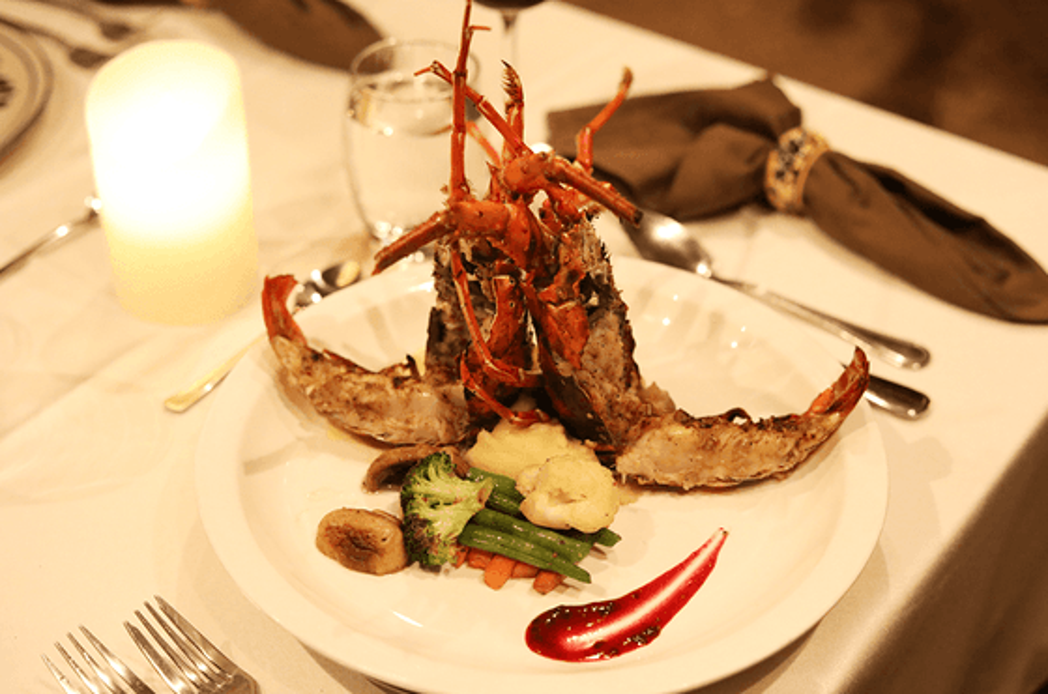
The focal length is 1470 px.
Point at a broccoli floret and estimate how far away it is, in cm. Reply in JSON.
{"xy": [438, 507], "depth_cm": 58.9}
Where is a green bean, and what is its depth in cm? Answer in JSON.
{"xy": [584, 537], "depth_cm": 59.4}
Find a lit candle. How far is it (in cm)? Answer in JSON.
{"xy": [173, 180], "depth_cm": 69.6}
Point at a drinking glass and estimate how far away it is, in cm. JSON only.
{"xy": [401, 133], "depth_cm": 73.8}
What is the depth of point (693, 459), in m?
0.61
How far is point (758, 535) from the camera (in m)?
0.61
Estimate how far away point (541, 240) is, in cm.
57.8
